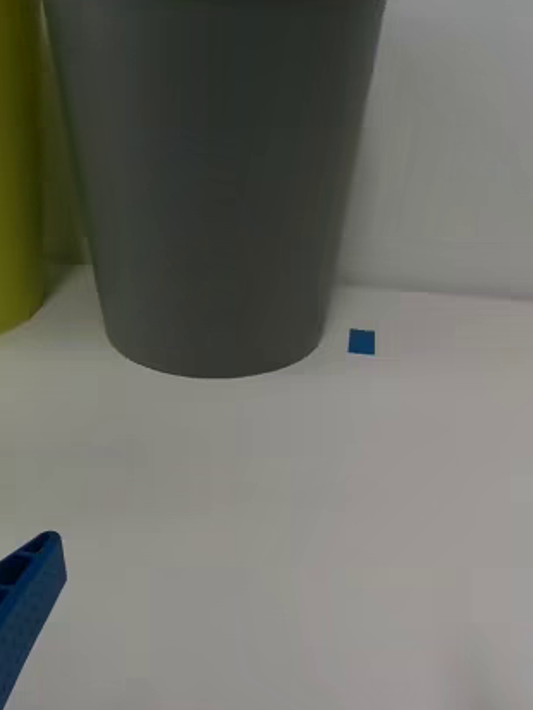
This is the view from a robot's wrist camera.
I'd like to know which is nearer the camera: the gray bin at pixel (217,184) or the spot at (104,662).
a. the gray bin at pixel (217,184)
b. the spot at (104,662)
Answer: b
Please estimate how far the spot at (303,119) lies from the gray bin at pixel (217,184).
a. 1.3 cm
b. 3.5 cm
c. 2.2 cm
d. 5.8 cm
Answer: d
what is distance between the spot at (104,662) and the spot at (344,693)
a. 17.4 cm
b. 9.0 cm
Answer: b
